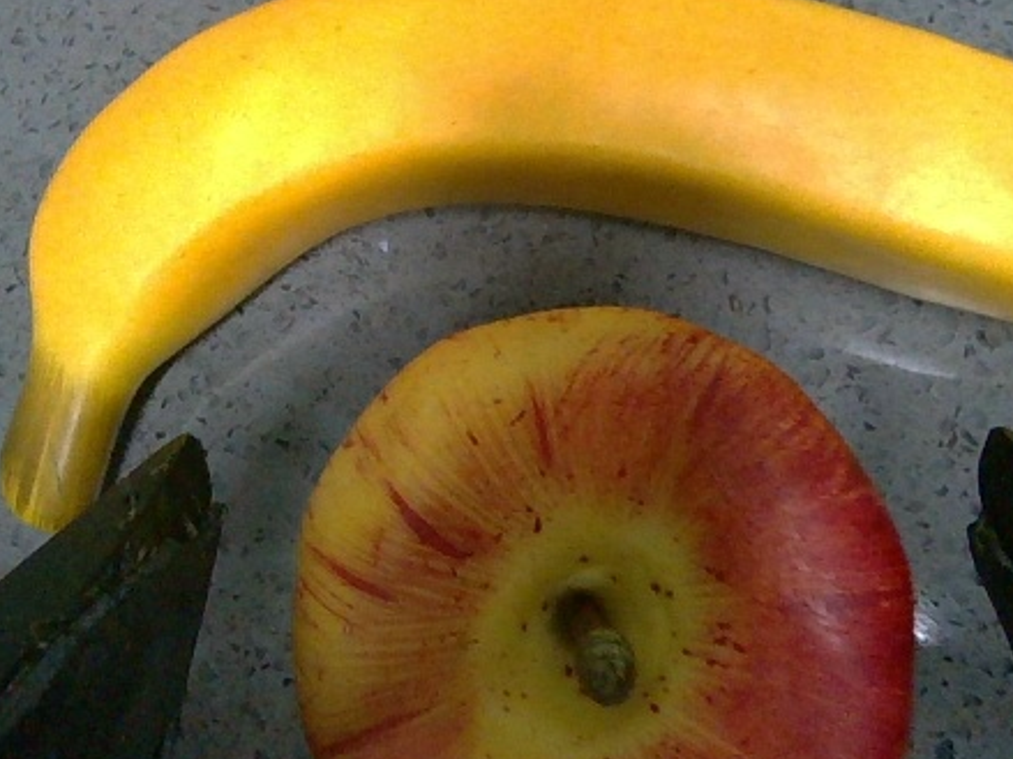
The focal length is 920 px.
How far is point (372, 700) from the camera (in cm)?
8.5
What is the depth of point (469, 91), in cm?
13.8
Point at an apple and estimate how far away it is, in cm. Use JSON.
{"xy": [603, 561], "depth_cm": 8.5}
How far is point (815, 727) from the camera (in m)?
0.079
